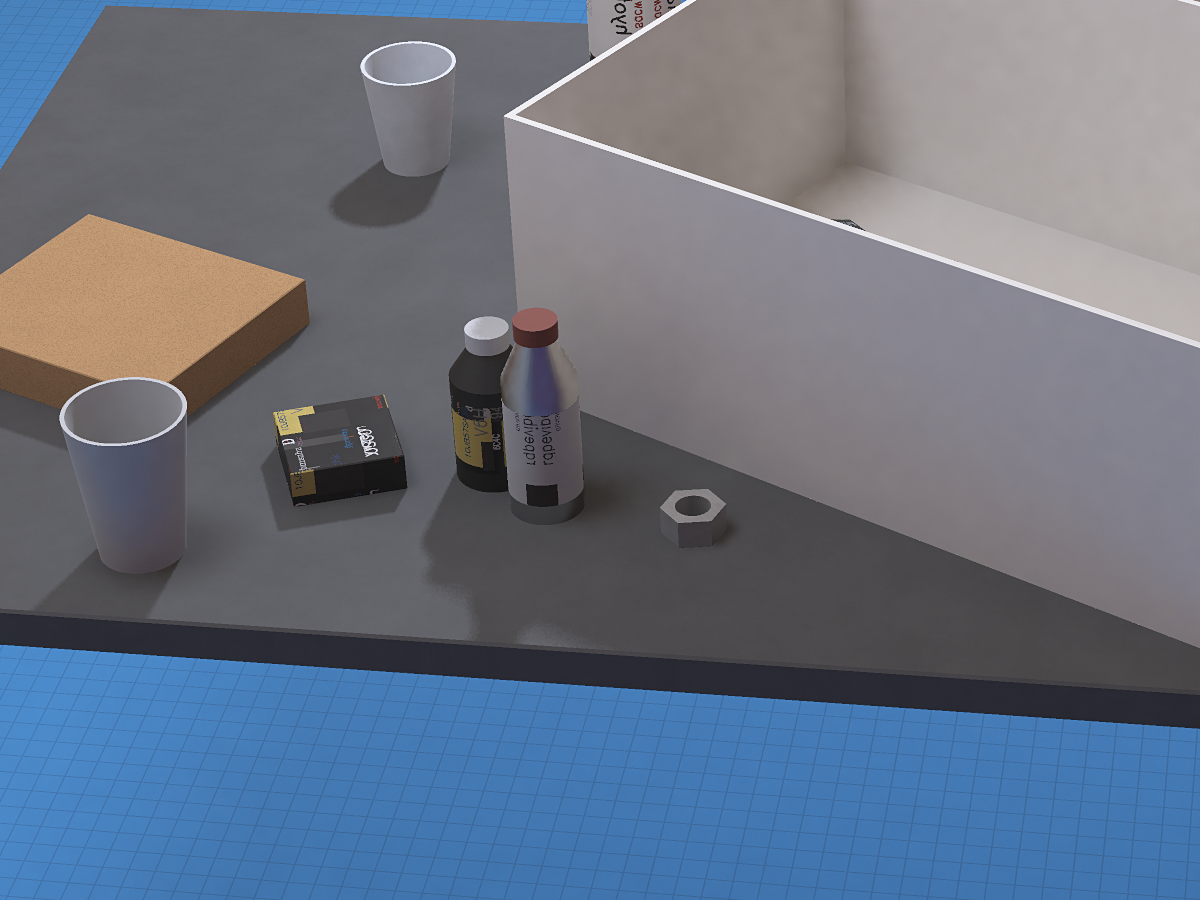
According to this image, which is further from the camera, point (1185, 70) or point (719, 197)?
point (1185, 70)

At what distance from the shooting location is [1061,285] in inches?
105.60

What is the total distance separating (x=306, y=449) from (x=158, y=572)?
0.462 ft

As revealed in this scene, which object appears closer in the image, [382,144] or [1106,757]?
[382,144]

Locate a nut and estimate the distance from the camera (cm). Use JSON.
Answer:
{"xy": [693, 518], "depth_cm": 242.2}

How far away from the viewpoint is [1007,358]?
2.297m

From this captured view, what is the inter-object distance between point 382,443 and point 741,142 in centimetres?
40.5

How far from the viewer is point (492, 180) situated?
286.3 centimetres

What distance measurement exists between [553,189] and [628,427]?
18.2 centimetres

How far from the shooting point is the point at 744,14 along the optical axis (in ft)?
8.772

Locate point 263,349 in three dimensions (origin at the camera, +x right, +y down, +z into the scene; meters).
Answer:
(-0.245, -0.073, 2.653)

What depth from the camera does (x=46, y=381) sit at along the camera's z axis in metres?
2.605

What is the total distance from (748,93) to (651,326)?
0.295 meters

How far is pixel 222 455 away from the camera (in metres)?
2.552

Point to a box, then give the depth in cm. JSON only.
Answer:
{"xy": [138, 314], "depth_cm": 264.4}

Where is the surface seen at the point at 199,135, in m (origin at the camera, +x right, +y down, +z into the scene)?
(-0.324, -0.254, 2.950)

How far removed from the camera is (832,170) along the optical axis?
284.2 centimetres

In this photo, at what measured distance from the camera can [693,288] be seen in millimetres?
2447

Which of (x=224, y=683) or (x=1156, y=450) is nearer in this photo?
(x=1156, y=450)
